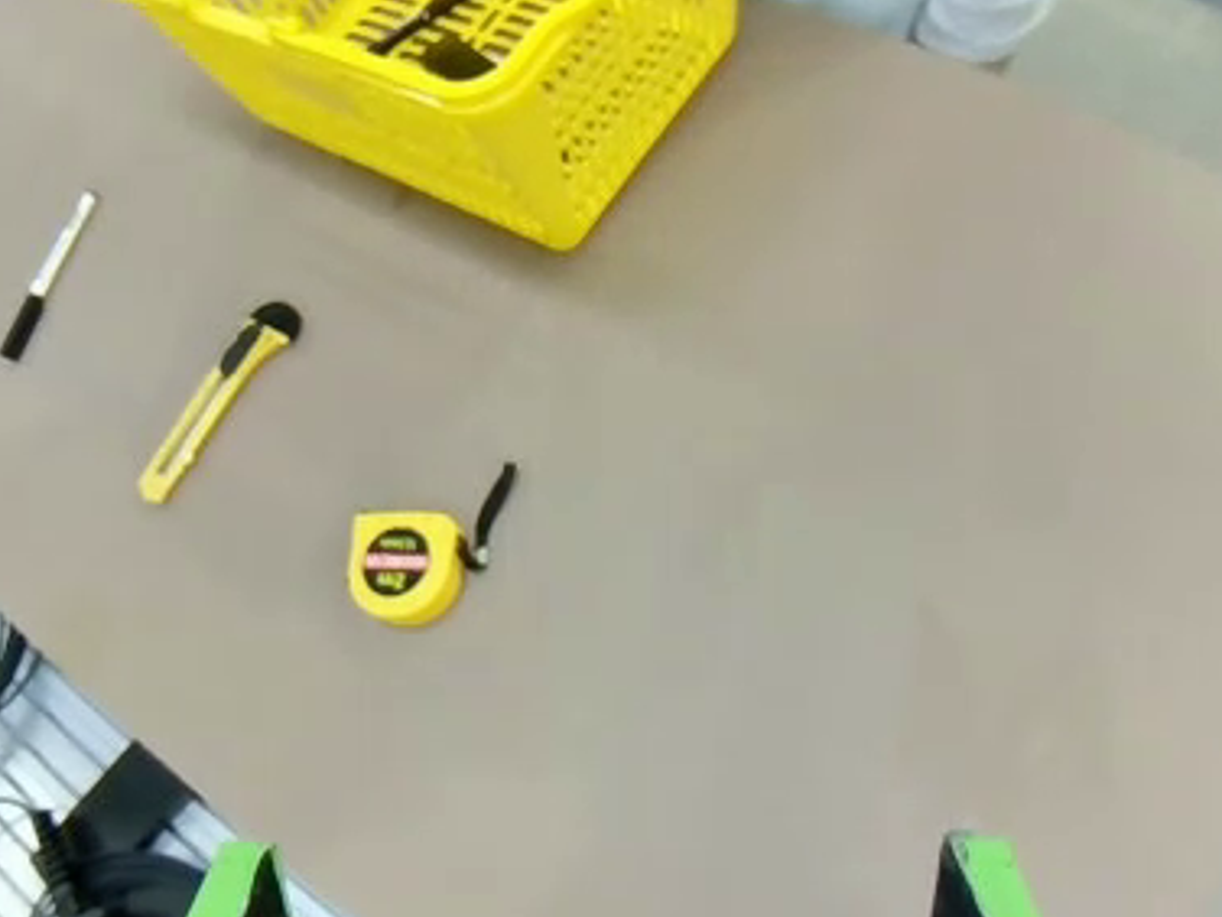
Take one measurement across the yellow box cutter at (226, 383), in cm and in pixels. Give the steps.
Physical span ≈ 14.4 cm
Endpoints: (140, 492), (288, 307)
Span in pixels = √((288 - 140)² + (492 - 307)²) = 237 px
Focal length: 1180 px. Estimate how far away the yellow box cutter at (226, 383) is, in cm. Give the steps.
Distance from the camera = focal length × physical span / span in pixels = 1180 × 14.4 / 237 = 71.7 cm
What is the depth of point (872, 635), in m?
0.560
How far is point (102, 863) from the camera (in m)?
0.738
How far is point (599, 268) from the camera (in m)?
0.668
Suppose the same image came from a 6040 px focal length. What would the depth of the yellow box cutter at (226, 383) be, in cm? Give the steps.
Distance from the camera = focal length × physical span / span in pixels = 6040 × 14.4 / 237 = 367.0 cm
